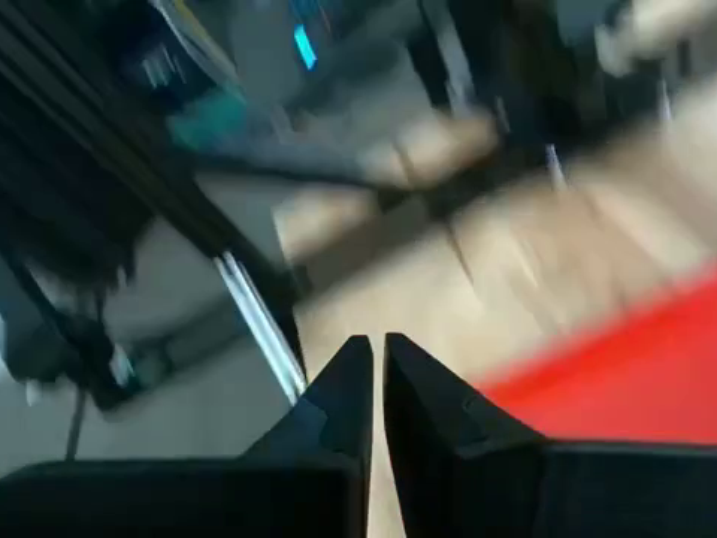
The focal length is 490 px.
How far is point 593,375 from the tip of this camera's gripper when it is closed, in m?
0.301

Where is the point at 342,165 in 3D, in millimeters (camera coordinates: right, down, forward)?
(-15, -97, 454)

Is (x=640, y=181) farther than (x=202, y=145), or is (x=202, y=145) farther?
(x=640, y=181)

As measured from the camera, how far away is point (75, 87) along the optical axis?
0.346 m

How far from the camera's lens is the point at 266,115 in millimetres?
753

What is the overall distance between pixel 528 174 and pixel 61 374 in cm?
54.6

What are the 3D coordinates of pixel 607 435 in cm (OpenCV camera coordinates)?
(16.4, 11.1, 33.0)

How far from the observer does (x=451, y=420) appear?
66mm

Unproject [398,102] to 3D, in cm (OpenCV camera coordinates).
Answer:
(6.2, -26.6, 77.9)

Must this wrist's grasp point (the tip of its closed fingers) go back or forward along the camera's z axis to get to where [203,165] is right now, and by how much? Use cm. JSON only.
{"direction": "forward", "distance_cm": 29.1}

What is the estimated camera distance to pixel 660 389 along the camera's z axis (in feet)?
1.092

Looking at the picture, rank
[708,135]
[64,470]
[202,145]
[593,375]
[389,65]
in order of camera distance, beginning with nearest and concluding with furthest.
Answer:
[64,470]
[593,375]
[202,145]
[708,135]
[389,65]

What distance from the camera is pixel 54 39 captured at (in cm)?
33.0

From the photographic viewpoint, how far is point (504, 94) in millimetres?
530

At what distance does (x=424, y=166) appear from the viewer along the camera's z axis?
1.893 ft

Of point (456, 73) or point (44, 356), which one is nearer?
point (44, 356)

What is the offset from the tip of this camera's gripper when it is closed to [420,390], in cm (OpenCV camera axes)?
(0.6, 0.0, -3.4)

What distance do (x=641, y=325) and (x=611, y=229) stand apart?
0.104 meters

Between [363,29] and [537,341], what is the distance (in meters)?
0.545

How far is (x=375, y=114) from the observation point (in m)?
0.786

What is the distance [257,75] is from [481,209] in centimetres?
51.7

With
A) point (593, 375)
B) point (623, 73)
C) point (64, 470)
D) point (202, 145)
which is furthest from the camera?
point (623, 73)

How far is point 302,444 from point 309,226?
544 millimetres

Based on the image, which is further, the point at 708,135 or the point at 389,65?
the point at 389,65

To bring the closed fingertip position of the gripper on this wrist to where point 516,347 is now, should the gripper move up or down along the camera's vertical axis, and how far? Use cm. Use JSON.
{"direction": "down", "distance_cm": 4.4}

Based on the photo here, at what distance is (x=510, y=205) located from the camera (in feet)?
1.604

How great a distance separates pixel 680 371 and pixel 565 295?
98mm
